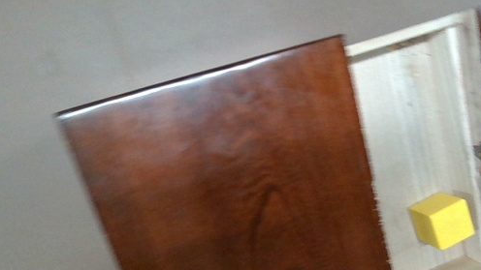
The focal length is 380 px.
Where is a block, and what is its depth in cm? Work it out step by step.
Pixel: (441, 218)
Edges: (416, 233), (468, 207)
Size in the image = √((468 - 416)² + (233 - 207)²) = 58 px
True size ≈ 7.1 cm
Depth = focal length · true size / size in the image = 380 · 7.1 / 58 = 46.5 cm
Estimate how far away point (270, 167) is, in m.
0.348
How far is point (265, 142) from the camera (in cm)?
34.3
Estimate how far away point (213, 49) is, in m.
0.515
